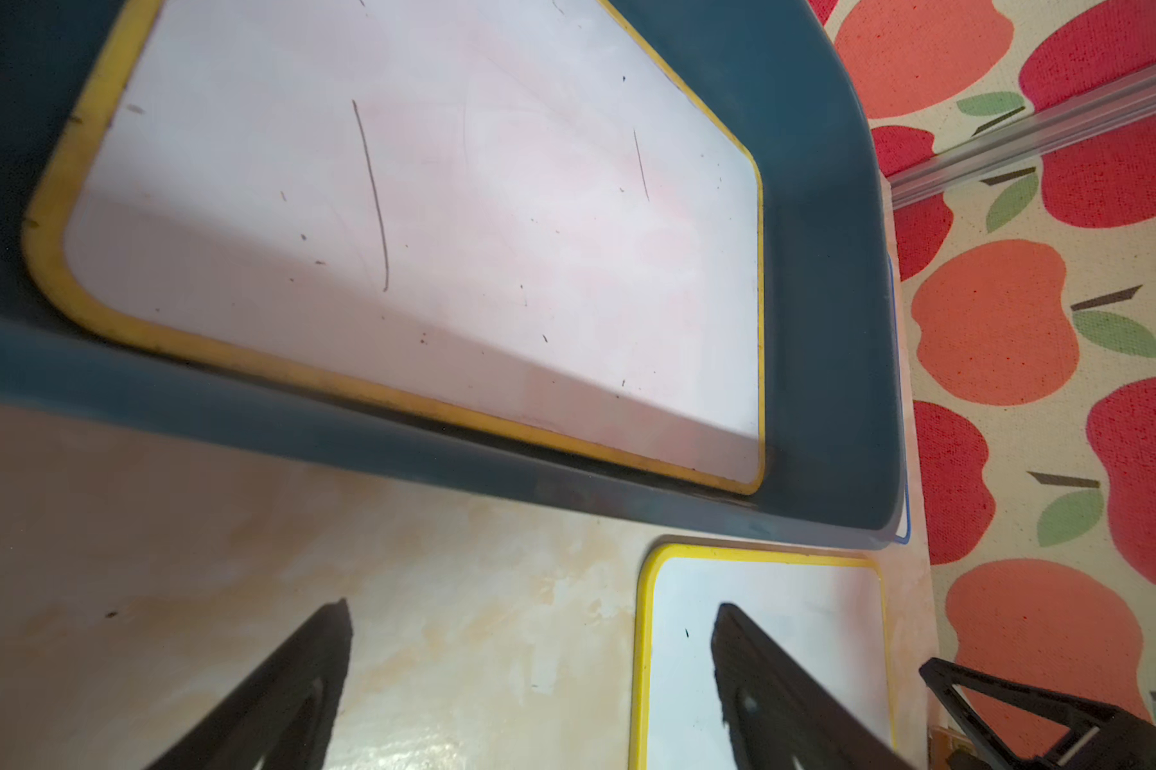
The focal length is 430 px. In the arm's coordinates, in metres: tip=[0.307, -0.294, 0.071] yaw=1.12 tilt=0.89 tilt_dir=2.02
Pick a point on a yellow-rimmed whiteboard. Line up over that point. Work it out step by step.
Yellow-rimmed whiteboard: at (421, 206)
Spot straight below the gripper: (430, 572)
Gap right in the picture ≈ -0.012 m
Gap up in the picture ≈ 0.111 m
Picture right, in the arm's axes = (cos(yaw), sin(yaw)) = (cos(1.12), sin(1.12)) = (0.436, 0.900)
Picture up, in the arm's axes = (-sin(yaw), cos(yaw)) = (-0.900, 0.436)
Move = gap right · picture right + gap up · picture up = -0.012 · (0.436, 0.900) + 0.111 · (-0.900, 0.436) = (-0.105, 0.038) m
Goal = tip + move = (0.307, -0.294) + (-0.105, 0.038) = (0.202, -0.256) m
Length of the move = √((-0.105)² + 0.038²) = 0.112 m
Already lined up (within 0.02 m)? 0.112 ≥ 0.02, so no
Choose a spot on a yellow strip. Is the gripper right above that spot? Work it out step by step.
Yellow strip: at (58, 190)
Spot straight below the gripper: (430, 572)
Gap right in the picture ≈ -0.093 m
Gap up in the picture ≈ 0.086 m
Picture right, in the arm's axes = (cos(yaw), sin(yaw)) = (cos(1.12), sin(1.12)) = (0.436, 0.900)
Picture up, in the arm's axes = (-sin(yaw), cos(yaw)) = (-0.900, 0.436)
Move = gap right · picture right + gap up · picture up = -0.093 · (0.436, 0.900) + 0.086 · (-0.900, 0.436) = (-0.118, -0.046) m
Goal = tip + move = (0.307, -0.294) + (-0.118, -0.046) = (0.189, -0.340) m
Length of the move = √((-0.118)² + (-0.046)²) = 0.127 m
Lined up (within 0.02 m)? 0.127 ≥ 0.02, so no
